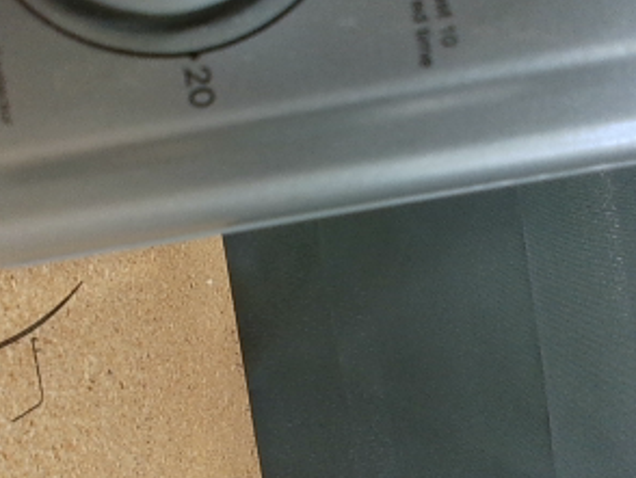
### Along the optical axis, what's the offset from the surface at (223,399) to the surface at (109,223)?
Looks like -339 mm.

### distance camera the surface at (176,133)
69 mm from the camera.

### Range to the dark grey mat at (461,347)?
427 mm or so.

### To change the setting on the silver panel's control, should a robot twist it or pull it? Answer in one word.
Twist

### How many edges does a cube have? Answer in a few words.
Twelve edges.

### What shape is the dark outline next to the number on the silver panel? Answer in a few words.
Curved, like part of a circle.

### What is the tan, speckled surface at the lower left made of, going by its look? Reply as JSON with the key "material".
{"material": "cork or a cork-like board"}

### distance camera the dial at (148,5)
Looks like 69 mm.

